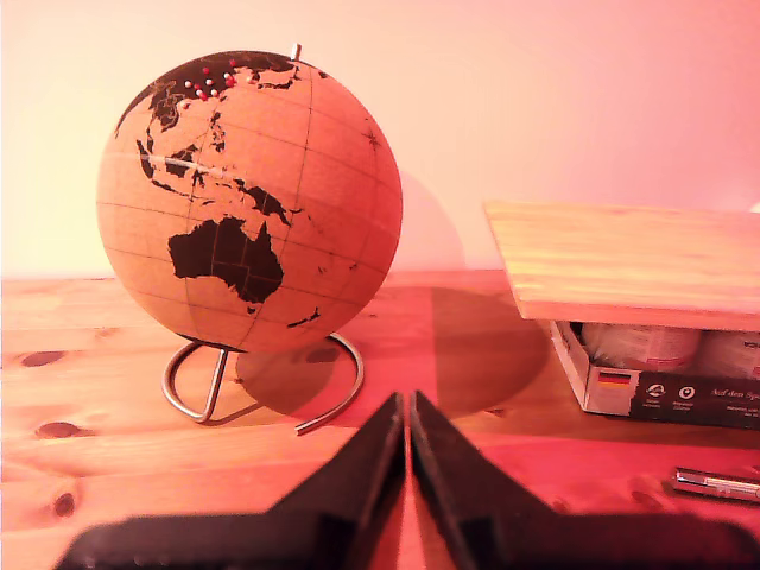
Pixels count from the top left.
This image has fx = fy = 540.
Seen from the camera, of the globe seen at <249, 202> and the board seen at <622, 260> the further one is the board.
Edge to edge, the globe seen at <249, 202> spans 219 millimetres.
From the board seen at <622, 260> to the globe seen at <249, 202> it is 330 millimetres.
